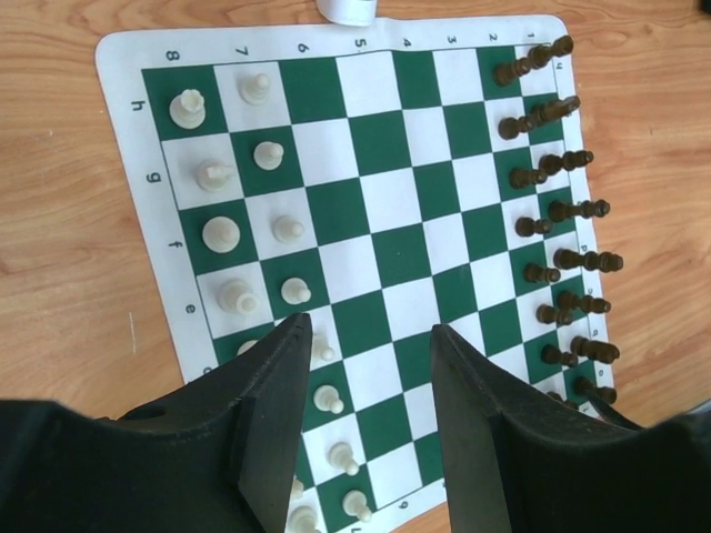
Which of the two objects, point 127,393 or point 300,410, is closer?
point 300,410

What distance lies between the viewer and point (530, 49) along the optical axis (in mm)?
359

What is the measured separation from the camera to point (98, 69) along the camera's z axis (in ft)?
0.804

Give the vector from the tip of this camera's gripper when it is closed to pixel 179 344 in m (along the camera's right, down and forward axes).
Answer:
(-0.102, 0.023, 0.118)

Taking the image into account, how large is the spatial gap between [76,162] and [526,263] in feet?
0.996

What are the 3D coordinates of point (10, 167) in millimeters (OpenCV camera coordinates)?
(-165, -48, 233)

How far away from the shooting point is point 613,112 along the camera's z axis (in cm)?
40.1

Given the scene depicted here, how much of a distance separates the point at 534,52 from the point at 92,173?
1.018 feet

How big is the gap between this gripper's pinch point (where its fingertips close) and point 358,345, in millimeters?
166

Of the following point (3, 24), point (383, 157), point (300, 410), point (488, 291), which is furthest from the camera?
point (488, 291)

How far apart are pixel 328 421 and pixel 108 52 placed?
0.792ft

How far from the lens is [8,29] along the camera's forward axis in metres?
0.230

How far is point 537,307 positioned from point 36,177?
33.8 centimetres

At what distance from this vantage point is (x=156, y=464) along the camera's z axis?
48 millimetres

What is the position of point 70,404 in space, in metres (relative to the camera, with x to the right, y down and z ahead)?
(-0.146, 0.071, 0.248)

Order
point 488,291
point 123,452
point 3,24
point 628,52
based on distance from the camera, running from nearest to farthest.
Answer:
1. point 123,452
2. point 3,24
3. point 488,291
4. point 628,52

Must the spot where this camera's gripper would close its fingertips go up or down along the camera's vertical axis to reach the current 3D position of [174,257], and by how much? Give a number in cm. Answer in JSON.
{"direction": "up", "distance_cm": 2.5}

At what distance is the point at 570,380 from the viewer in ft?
1.296

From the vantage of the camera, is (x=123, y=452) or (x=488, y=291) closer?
(x=123, y=452)

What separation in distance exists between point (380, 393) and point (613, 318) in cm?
23.5

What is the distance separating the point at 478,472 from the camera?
3.07 inches

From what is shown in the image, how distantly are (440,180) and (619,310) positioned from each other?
0.219 metres

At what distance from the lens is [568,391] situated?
394 mm

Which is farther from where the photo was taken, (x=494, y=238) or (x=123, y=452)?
(x=494, y=238)

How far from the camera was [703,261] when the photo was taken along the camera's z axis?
1.527 ft

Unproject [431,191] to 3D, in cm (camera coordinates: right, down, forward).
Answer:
(5.2, -5.1, 32.8)

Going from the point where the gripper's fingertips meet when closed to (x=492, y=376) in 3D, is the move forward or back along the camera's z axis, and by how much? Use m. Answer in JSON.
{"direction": "back", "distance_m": 0.054}
